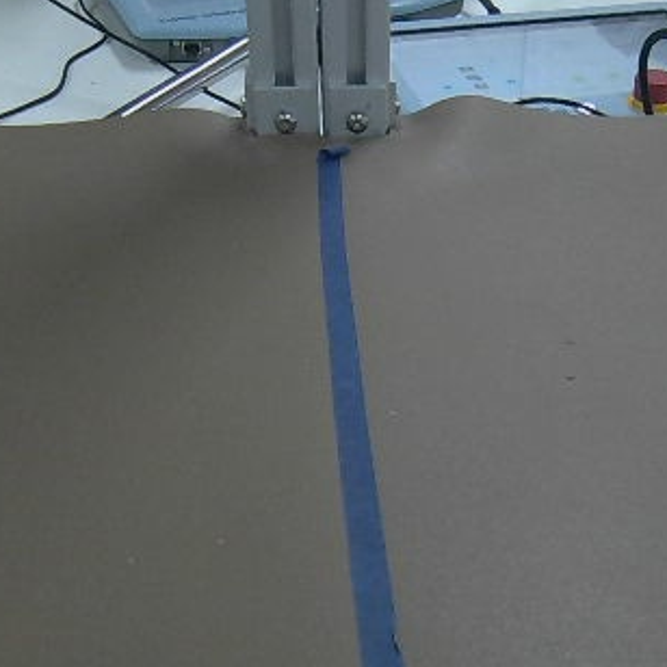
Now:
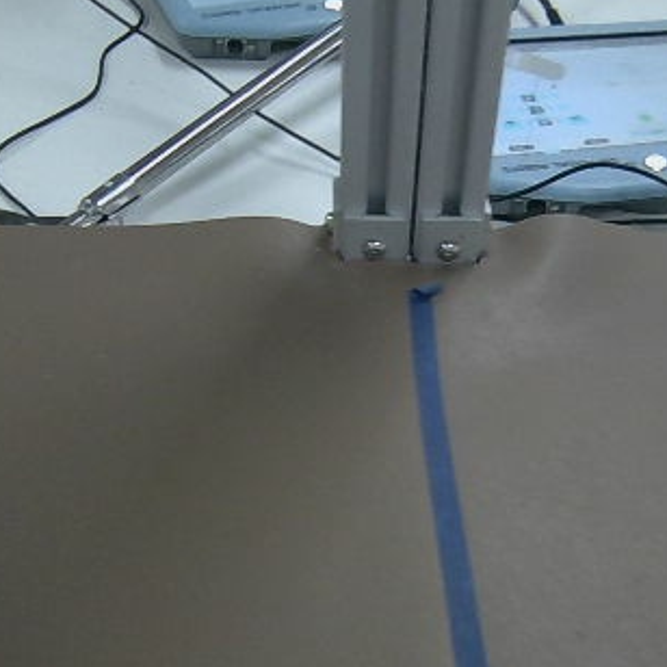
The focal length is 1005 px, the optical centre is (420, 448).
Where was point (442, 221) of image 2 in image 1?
[348, 89]
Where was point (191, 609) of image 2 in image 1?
[82, 381]
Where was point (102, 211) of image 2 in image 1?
hidden
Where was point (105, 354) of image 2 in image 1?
[21, 208]
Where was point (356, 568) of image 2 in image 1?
[248, 349]
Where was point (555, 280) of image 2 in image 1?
[462, 145]
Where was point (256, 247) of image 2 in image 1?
[175, 132]
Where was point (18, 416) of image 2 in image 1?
out of view
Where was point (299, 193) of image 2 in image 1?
hidden
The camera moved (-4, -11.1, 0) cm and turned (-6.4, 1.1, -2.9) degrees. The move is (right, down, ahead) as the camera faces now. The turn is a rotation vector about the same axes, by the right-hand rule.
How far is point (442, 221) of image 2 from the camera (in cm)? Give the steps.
Same point in image 1: (348, 89)
Lens distortion: small
Corrected for the turn = (348, 89) rotated by (6.4, -1.1, 2.9) degrees = (347, -48)
Disparity in y = -48 − 221 = -269 px
Pixels from centre = -48 − 448 = -496 px
Depth = (focal length × move down − pixels from centre × move ahead) ÷ disparity = (1005 × (-11.1) − (-496) × 0) ÷ (-269) = (-11155.5 − 0) ÷ (-269) = -11155.5 ÷ (-269) = 41.5 cm
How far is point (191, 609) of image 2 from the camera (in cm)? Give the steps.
Same point in image 1: (82, 381)
Lens distortion: small
Corrected for the turn = (82, 381) rotated by (6.4, -1.1, 2.9) degrees = (62, 248)
Disparity in y = 248 − 609 = -361 px
Pixels from centre = 248 − 448 = -200 px
Depth = (focal length × move down − pixels from centre × move ahead) ÷ disparity = (1005 × (-11.1) − (-200) × 0) ÷ (-361) = (-11155.5 − 0) ÷ (-361) = -11155.5 ÷ (-361) = 30.9 cm
